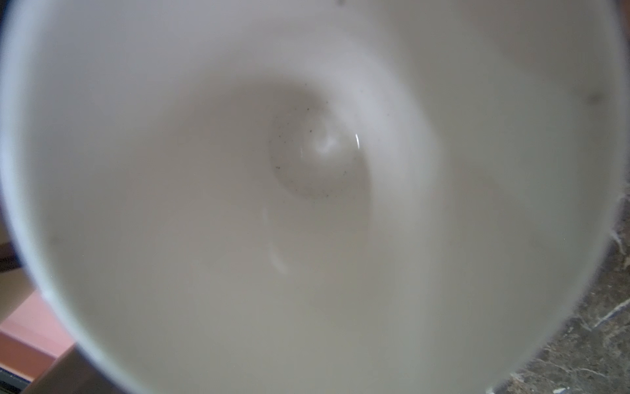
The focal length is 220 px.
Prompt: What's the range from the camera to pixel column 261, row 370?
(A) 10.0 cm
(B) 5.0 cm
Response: (B)

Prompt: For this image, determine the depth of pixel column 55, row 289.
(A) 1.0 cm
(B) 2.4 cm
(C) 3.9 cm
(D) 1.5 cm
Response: (C)

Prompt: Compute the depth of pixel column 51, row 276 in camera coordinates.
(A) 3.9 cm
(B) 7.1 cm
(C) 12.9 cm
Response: (A)

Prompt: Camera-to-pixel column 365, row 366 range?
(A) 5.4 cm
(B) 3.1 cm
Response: (A)

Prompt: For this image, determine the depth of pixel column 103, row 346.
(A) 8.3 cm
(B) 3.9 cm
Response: (B)

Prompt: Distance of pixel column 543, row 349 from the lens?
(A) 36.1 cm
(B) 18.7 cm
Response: (B)

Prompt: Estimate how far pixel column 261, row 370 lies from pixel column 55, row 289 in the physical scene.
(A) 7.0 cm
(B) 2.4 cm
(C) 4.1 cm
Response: (C)

